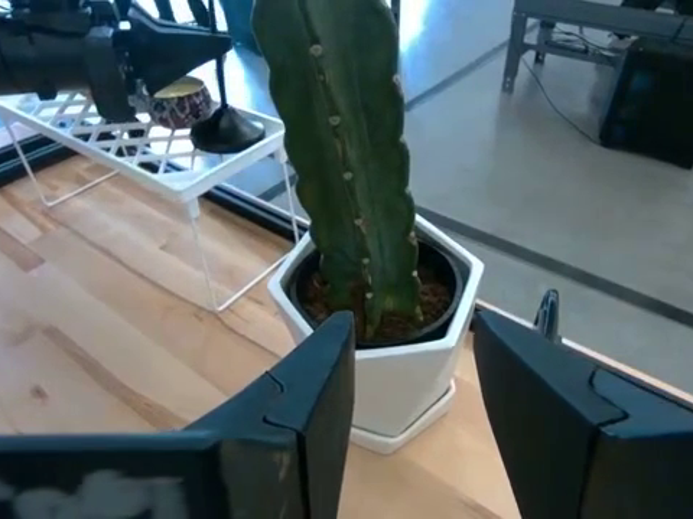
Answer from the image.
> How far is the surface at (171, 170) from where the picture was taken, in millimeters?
420 mm
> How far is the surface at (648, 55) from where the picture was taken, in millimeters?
1966 mm
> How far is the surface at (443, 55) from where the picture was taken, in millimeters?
3315 mm
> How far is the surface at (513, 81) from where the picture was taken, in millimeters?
2862 mm
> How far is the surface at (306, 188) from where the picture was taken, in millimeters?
266 mm
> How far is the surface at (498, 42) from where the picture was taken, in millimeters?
3479 mm
